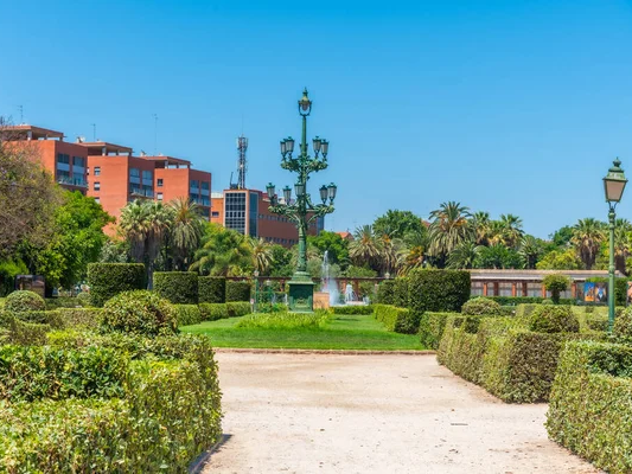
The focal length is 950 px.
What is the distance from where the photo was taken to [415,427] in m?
11.7

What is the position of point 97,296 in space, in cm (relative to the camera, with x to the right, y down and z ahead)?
(-751, 206, 3245)

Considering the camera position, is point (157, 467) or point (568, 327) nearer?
point (157, 467)

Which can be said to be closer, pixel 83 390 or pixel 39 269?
pixel 83 390

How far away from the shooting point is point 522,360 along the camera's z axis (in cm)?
1447

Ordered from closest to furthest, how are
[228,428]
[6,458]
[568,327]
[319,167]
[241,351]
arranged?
[6,458], [228,428], [568,327], [241,351], [319,167]

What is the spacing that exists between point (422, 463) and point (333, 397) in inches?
230

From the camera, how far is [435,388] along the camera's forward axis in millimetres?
16582

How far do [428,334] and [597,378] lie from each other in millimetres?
16884

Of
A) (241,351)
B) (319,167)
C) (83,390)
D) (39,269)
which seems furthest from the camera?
(39,269)

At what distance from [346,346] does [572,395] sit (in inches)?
615

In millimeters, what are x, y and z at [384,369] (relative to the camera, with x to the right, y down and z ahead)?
(1485, 2856, 20463)

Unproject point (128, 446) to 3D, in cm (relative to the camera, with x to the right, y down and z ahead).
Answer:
(-119, 133, 600)

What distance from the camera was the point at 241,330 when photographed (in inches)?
1166

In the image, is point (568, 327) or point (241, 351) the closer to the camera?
point (568, 327)

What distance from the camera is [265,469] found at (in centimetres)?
871

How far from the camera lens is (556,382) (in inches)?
426

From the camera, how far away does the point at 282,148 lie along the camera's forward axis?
35.6m

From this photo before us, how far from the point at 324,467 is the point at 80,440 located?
4.16 m

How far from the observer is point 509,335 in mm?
14815

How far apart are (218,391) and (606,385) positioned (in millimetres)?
4355

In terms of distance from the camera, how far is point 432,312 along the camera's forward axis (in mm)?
27869

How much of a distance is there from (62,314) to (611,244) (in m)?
15.7
